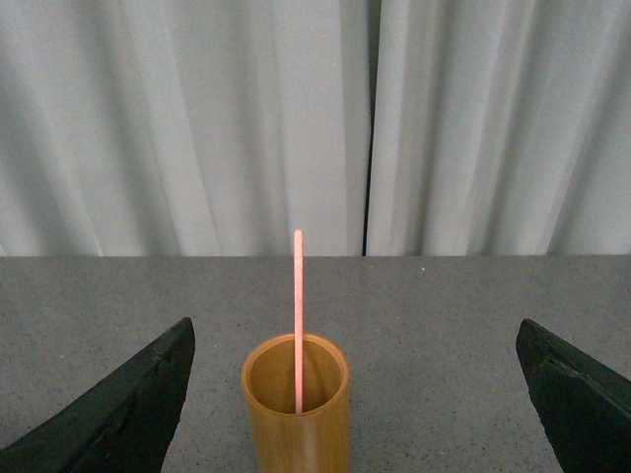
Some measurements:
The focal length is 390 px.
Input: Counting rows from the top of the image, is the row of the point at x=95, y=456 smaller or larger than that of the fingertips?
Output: The row number is larger for the point at x=95, y=456.
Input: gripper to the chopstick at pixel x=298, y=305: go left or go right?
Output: Left, as far as I can tell.
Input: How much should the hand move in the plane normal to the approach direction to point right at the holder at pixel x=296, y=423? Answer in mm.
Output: You'd move 21mm left and 162mm down.
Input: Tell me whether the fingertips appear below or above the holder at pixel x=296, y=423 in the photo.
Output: The fingertips appear above the holder at pixel x=296, y=423 in the photo.
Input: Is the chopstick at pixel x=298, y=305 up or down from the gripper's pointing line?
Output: You'd move down.
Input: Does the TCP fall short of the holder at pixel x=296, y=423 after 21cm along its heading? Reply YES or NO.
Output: NO
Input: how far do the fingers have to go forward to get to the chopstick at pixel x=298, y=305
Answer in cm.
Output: Still 16.9cm.
